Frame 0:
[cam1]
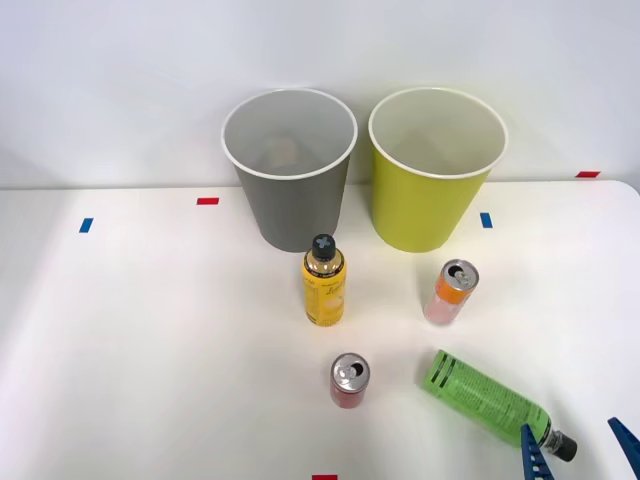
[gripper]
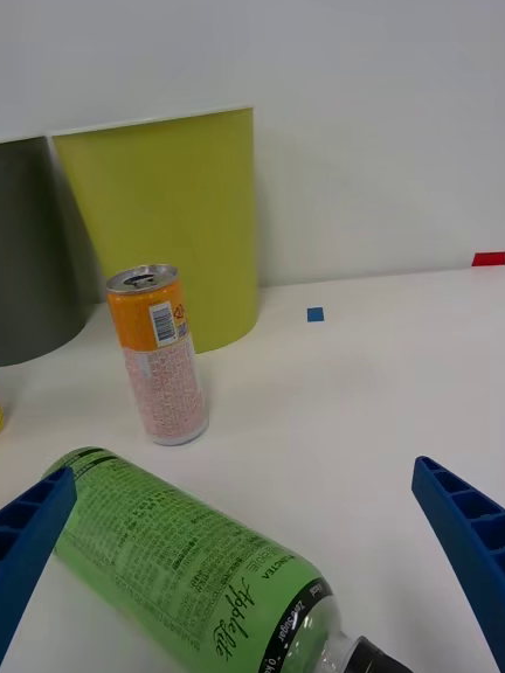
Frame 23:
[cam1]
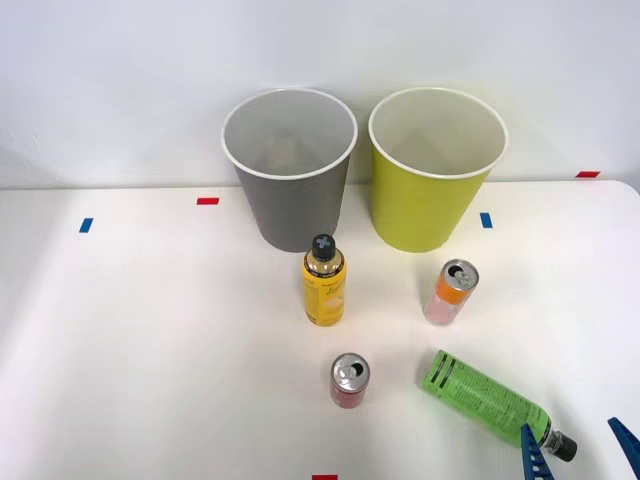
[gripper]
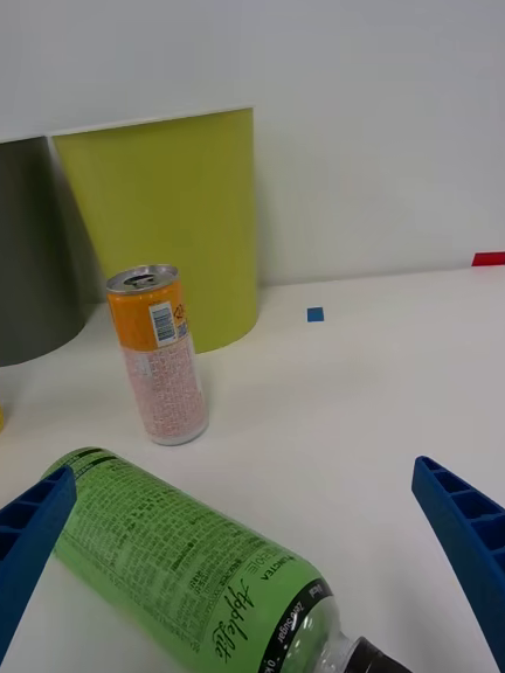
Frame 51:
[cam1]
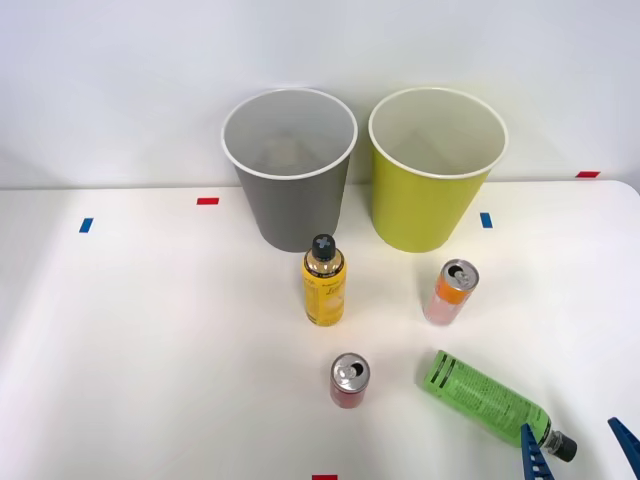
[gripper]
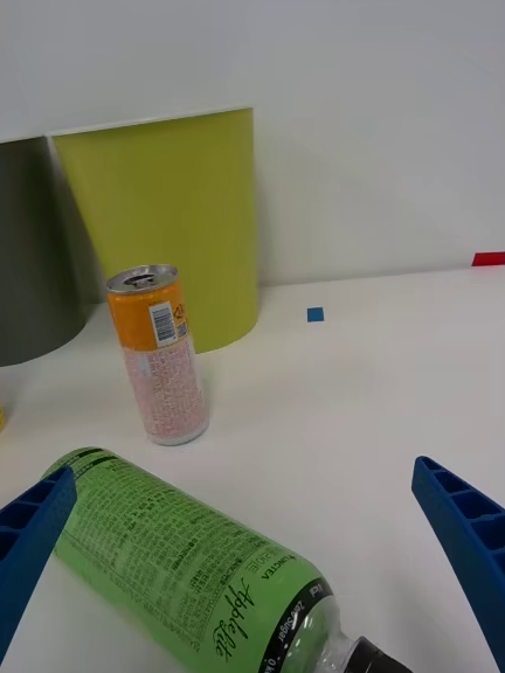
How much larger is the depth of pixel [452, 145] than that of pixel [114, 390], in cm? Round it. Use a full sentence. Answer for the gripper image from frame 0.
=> Measured from the camera, pixel [452, 145] sits behind pixel [114, 390] by 11 cm.
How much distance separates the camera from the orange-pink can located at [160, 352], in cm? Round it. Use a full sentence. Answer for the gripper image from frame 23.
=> The orange-pink can located at [160, 352] appears at a camera distance of 32 cm.
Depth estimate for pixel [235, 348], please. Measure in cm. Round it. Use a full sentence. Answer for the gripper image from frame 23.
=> From where the picture was taken, pixel [235, 348] is about 49 cm away.
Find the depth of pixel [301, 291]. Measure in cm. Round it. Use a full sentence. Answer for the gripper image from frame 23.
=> From where the picture was taken, pixel [301, 291] is about 61 cm away.
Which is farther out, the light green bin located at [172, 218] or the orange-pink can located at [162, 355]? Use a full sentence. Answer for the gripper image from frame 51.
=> Looking at the light green bin located at [172, 218] and the orange-pink can located at [162, 355], the one further back is the light green bin.
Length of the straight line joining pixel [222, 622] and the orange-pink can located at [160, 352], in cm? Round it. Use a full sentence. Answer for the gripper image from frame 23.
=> Going straight from pixel [222, 622] to the orange-pink can located at [160, 352] covers 18 cm.
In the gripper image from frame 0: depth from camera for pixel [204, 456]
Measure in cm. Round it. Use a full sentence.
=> Relative to the camera, pixel [204, 456] sits at a depth of 35 cm.
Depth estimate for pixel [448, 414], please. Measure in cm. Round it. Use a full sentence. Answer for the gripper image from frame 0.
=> From where the picture was taken, pixel [448, 414] is about 36 cm away.
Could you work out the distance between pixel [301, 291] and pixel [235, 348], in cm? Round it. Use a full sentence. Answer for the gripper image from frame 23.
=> A string stretched from pixel [301, 291] to pixel [235, 348] would measure 16 cm.
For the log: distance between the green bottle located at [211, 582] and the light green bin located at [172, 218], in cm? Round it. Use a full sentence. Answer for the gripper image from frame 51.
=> The Euclidean distance from the green bottle located at [211, 582] to the light green bin located at [172, 218] measures 31 cm.
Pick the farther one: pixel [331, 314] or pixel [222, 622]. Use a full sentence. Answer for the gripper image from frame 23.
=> Given pixel [331, 314] and pixel [222, 622], the farther one from the lens is pixel [331, 314].
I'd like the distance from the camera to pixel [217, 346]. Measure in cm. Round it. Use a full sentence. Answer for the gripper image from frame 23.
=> The distance from the camera to pixel [217, 346] is 49 cm.
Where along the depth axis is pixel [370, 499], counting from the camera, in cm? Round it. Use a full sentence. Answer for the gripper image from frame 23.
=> Pixel [370, 499] sits 29 cm from the camera.
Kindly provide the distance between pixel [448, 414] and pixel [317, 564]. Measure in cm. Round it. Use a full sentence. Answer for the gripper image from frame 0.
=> Taking depth into account, pixel [448, 414] and pixel [317, 564] are 17 cm apart.
